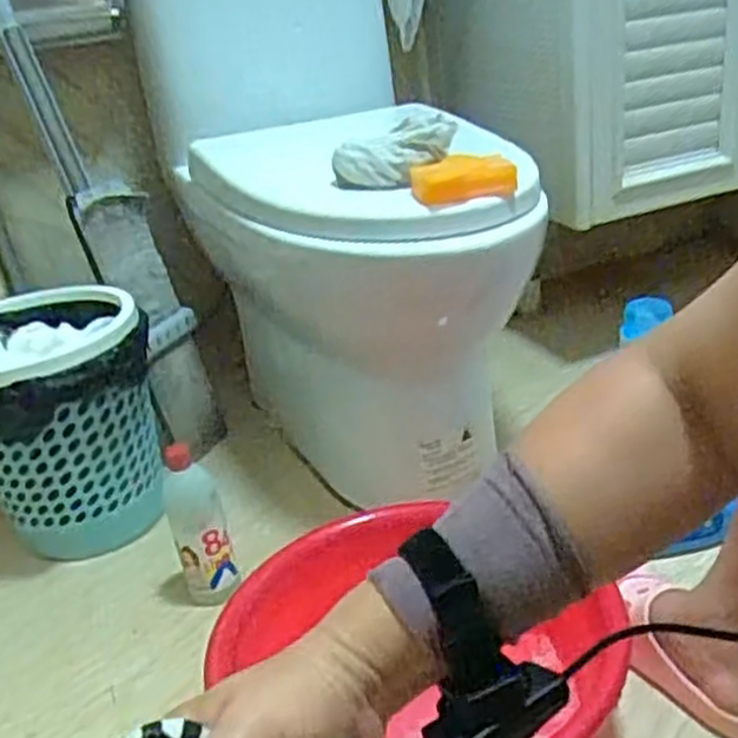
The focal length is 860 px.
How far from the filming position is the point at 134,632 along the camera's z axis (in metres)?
0.98

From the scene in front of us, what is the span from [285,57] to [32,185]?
0.43 m

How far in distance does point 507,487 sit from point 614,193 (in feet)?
3.04

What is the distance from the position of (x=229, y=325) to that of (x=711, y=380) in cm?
102.0

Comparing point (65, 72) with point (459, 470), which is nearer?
point (459, 470)

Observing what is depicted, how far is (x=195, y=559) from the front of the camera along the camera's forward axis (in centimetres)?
96.6

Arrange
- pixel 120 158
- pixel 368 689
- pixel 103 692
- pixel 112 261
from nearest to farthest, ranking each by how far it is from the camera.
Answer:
pixel 368 689 < pixel 103 692 < pixel 112 261 < pixel 120 158

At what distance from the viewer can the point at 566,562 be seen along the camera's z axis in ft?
1.30

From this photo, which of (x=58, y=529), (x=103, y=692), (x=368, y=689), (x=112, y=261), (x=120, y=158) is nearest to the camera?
(x=368, y=689)

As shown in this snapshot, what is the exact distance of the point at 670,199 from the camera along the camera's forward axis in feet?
4.20

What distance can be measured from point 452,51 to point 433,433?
58.6 cm

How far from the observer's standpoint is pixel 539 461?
40.0 centimetres

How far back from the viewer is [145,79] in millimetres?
1370

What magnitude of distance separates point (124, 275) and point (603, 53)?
0.70 meters

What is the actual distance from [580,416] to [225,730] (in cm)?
20.9

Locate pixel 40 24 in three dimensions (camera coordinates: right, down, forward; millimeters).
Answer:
(-422, -444, 1178)

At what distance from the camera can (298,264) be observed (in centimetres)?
108.6

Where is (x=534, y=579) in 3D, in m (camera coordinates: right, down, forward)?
(0.078, 0.099, 0.395)

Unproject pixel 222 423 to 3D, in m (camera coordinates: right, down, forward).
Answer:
(-0.227, 0.088, 1.361)

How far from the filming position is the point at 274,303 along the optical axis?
3.941 ft

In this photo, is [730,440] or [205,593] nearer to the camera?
[730,440]

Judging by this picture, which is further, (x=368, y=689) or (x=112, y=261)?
(x=112, y=261)

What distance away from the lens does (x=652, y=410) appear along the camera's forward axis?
15.65 inches
